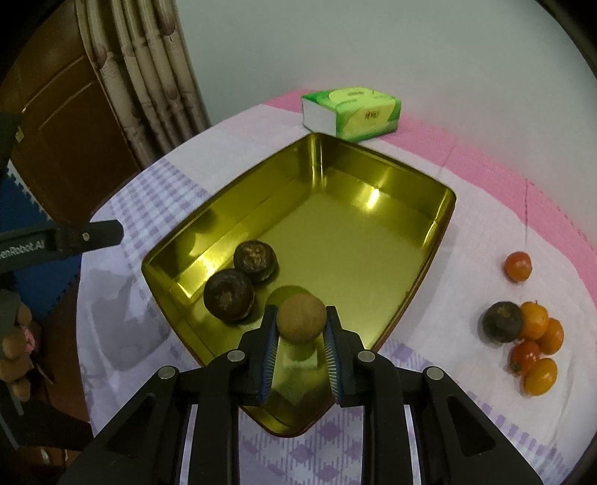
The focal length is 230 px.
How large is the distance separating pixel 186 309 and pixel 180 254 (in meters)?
0.050

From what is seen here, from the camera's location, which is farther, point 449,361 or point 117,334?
point 117,334

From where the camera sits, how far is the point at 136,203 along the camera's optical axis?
0.292 meters

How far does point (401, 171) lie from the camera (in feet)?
0.670

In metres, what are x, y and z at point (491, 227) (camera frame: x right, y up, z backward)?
(0.232, 0.030, -0.203)

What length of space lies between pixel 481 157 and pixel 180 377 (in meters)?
0.469

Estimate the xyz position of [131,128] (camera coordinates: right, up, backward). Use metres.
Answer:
(-0.738, 0.547, -0.708)

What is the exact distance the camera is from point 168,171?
0.328 metres

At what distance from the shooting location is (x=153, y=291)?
14.8 centimetres

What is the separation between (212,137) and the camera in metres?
0.376

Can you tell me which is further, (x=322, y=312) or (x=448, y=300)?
(x=448, y=300)

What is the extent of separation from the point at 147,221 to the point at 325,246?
0.778 feet

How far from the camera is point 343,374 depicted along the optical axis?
7.1cm

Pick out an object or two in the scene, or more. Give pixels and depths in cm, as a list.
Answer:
- green tissue pack (353,112): 26.6 cm

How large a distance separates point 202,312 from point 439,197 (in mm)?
243

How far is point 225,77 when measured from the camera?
2.158 feet

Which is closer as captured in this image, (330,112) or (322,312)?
(322,312)

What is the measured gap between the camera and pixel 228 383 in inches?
2.47
